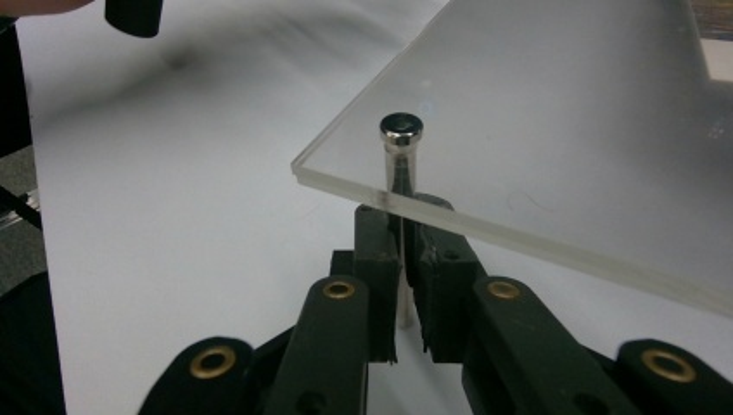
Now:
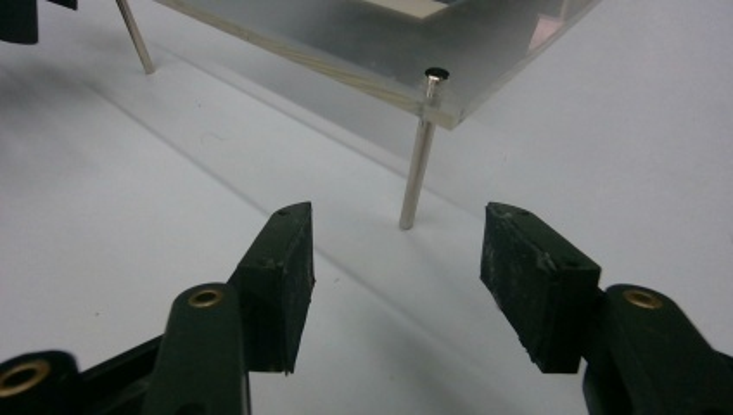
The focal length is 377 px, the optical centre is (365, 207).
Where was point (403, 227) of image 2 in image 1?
out of view
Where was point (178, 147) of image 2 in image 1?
[472, 209]
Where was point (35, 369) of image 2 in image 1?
on the gripper
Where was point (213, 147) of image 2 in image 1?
[531, 221]
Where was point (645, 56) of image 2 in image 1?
out of view
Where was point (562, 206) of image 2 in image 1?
out of view
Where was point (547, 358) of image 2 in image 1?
on the gripper
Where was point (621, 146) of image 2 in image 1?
out of view
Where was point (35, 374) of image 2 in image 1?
on the gripper
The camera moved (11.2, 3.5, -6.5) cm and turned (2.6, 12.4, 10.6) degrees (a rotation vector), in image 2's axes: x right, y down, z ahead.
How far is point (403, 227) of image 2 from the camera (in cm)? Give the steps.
Same point in image 1: out of view, so can't triangulate
Estimated depth ~ 16.4 cm
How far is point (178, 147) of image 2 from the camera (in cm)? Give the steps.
Same point in image 1: (472, 209)
Lens distortion: small
With the camera's turn undone = (472, 209) rotated by (-2.6, -12.4, -10.6) degrees = (388, 214)
Shift in x = 388 - 178 = 210 px
Pixels from centre = 388 - 365 = 23 px
Depth = (focal length * move right - pixels from centre * move ahead) / shift = (377 * 11.2 - 23 * (-6.5)) / 210 = (4222.4 - (-149.5)) / 210 = 4371.9 / 210 = 20.8 cm
